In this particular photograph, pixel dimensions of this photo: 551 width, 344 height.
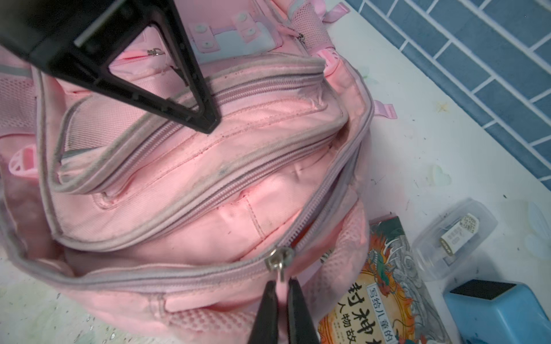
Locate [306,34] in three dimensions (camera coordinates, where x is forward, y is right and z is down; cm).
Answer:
(25.8, 3.5, -18.2)

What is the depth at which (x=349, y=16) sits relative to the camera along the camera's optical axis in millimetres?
403

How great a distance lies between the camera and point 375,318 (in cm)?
21.7

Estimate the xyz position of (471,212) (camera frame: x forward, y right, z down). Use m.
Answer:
(0.270, 0.266, 0.042)

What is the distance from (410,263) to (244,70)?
0.276m

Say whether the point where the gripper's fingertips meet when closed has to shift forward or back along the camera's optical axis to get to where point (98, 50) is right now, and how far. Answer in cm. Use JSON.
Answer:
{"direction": "back", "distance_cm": 2.2}

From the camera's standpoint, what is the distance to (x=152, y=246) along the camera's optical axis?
12.2 cm

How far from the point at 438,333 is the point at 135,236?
0.318 m

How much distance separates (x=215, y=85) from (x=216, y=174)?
53 millimetres

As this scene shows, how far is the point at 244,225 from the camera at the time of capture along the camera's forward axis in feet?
0.388

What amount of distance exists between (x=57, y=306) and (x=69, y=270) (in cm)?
11.9

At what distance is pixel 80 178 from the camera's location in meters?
0.122

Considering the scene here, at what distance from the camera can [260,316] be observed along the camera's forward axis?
72 mm

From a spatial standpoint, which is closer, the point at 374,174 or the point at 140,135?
the point at 140,135

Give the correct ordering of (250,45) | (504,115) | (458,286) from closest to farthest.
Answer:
(250,45)
(458,286)
(504,115)

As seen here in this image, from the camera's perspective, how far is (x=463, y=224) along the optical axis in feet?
0.845

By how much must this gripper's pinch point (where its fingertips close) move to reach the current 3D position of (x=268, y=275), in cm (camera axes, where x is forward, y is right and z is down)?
(0.0, -0.5, -0.7)

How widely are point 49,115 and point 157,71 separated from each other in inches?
3.79

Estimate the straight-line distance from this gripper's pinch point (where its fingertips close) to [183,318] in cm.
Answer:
5.5

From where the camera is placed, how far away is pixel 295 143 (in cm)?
12.7

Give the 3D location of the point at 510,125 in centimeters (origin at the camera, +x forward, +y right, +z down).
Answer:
(34.6, 41.1, -9.3)

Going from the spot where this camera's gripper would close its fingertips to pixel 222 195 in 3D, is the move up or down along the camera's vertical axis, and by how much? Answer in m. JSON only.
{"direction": "up", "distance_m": 0.041}

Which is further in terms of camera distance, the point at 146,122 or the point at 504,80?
the point at 504,80

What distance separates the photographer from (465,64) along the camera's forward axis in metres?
0.350

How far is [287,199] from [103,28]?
106 mm

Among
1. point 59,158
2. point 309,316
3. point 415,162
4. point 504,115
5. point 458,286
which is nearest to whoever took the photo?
point 309,316

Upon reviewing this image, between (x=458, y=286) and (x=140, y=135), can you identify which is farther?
(x=458, y=286)
